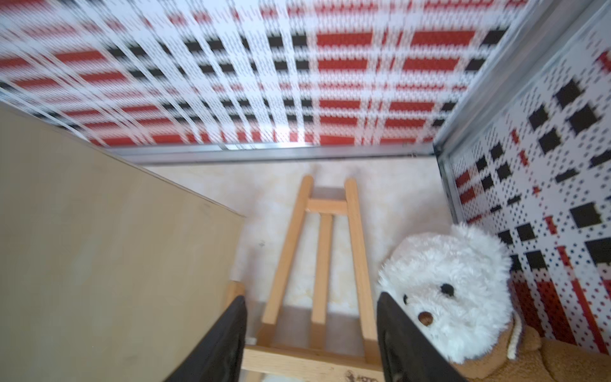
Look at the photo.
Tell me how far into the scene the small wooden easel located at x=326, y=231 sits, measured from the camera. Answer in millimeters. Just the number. 330
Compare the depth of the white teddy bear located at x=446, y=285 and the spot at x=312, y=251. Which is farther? spot at x=312, y=251
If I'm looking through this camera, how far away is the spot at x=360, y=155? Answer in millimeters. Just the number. 403
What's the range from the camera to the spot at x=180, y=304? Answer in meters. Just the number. 0.218
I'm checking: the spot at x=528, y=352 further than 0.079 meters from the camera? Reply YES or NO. YES.
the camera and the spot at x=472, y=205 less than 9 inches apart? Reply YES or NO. NO.
